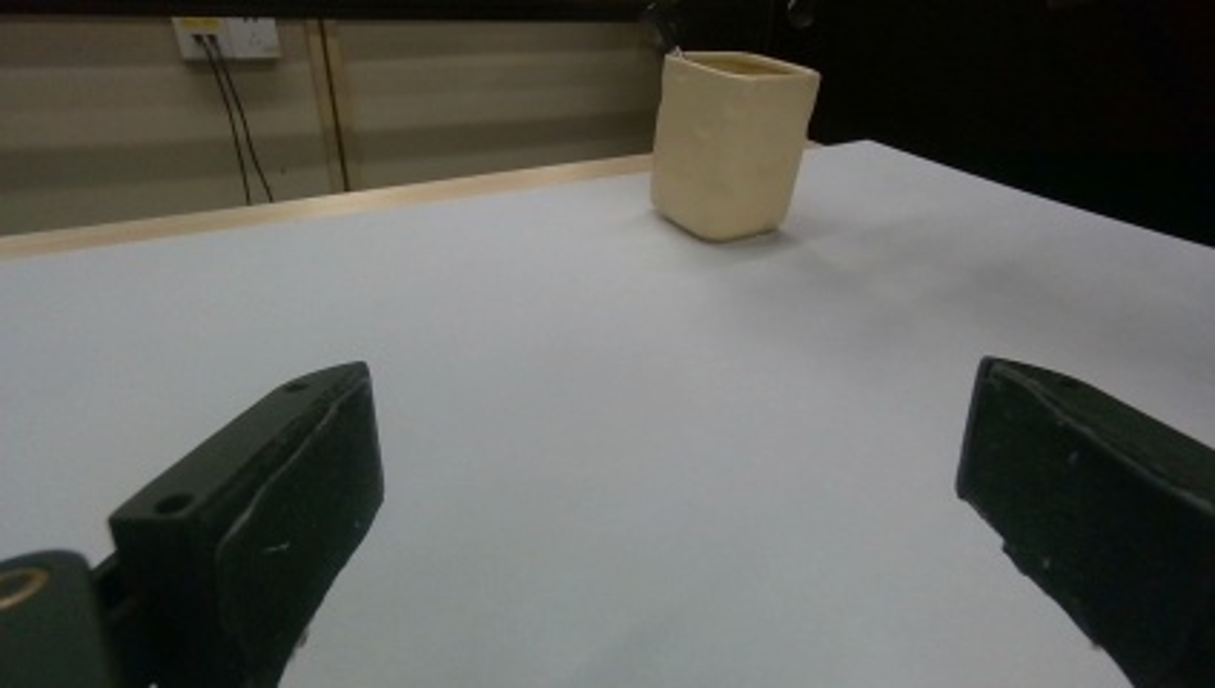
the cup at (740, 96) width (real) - 9.7 cm
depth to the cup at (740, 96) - 36.7 cm
